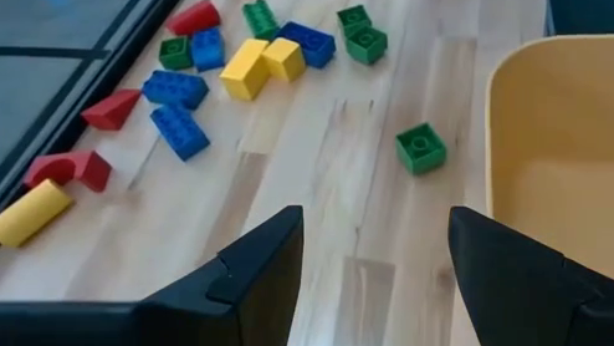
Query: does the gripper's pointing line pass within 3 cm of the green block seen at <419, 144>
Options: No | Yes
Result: No
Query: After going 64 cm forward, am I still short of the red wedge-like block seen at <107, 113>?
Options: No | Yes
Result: No
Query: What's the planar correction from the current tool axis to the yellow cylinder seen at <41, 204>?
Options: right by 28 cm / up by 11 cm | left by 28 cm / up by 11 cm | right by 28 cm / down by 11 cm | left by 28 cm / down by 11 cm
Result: left by 28 cm / down by 11 cm
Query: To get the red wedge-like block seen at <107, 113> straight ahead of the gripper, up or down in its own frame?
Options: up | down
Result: down
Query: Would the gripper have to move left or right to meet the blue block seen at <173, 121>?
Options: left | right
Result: left
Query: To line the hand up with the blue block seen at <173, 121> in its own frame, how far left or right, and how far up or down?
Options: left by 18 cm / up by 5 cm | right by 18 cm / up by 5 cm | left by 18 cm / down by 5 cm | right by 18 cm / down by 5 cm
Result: left by 18 cm / down by 5 cm
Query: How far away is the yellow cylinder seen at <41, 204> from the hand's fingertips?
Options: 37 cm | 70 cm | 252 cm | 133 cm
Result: 37 cm
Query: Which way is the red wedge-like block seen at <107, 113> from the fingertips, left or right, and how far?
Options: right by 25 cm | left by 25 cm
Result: left by 25 cm
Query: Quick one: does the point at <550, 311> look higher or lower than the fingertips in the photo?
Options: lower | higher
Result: lower
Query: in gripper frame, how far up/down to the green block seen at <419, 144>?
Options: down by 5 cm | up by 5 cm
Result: down by 5 cm
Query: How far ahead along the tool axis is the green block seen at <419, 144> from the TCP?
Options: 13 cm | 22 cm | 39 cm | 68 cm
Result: 22 cm
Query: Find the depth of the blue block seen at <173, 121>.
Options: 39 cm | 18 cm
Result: 39 cm
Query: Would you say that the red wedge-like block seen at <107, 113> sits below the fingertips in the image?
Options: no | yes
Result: no
